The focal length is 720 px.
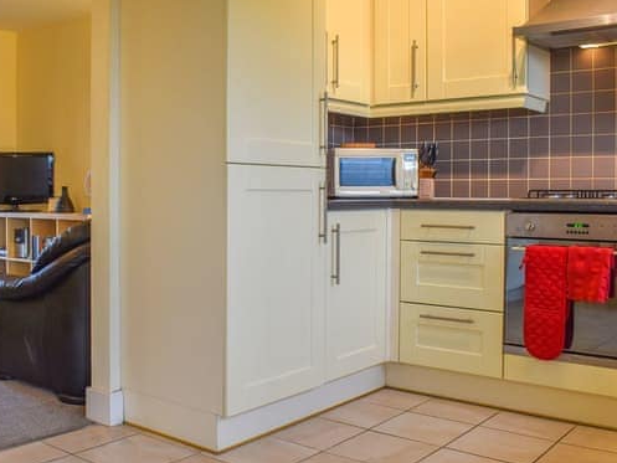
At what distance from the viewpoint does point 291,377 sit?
2.95m

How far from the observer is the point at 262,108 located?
2.75 metres

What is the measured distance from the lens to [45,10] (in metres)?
6.00

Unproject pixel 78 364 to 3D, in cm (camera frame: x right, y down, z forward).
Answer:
(-102, 59, 317)

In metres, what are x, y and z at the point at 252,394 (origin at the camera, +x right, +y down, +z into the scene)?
(-0.21, 0.62, 2.76)

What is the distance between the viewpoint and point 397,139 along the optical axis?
14.1 feet

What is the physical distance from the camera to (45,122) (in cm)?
666

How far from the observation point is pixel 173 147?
2769 millimetres

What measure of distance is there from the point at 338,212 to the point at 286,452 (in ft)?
3.43

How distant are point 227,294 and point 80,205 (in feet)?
13.9

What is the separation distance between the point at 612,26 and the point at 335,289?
1687mm

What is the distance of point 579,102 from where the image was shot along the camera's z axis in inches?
145

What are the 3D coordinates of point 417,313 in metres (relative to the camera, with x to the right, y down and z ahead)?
(0.53, 0.40, 3.52)

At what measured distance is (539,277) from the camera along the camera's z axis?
10.2 ft

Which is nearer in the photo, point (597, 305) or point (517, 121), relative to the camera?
point (597, 305)

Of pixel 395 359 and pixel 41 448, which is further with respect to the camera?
pixel 395 359

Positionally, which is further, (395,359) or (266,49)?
(395,359)

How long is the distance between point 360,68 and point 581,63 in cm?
113

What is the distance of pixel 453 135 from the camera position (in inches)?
160

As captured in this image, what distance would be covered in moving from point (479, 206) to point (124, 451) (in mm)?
1841

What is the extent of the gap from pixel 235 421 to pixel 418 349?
1130mm
